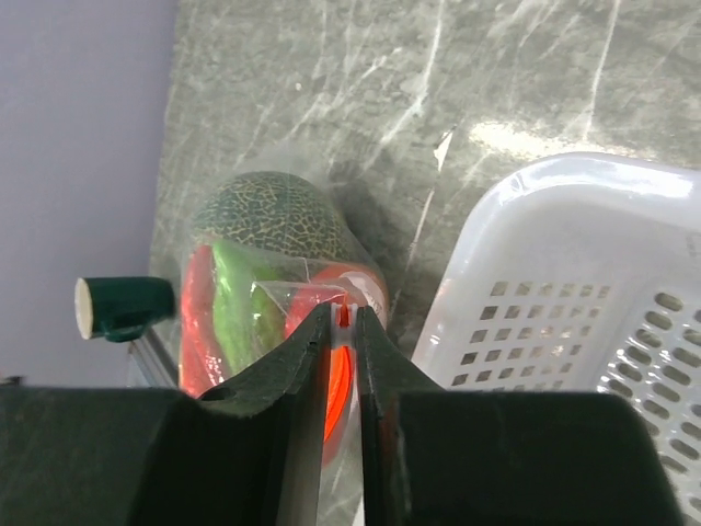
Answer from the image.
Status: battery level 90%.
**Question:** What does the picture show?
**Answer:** A black gripper is over a grey marbled surface with a clear bag of colourful produce, a dark green mug and a white plastic basket.

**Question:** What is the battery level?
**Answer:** The battery level is 90%.

**Question:** How far back from the lens is the dark green round fruit located at (268, 215)? Reply in plain English.
**Answer:** In this image, the depth of the dark green round fruit located at (268, 215) is roughly 0.25 m.

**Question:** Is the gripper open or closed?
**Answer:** The gripper is closed.

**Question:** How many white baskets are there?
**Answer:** There is one white basket.

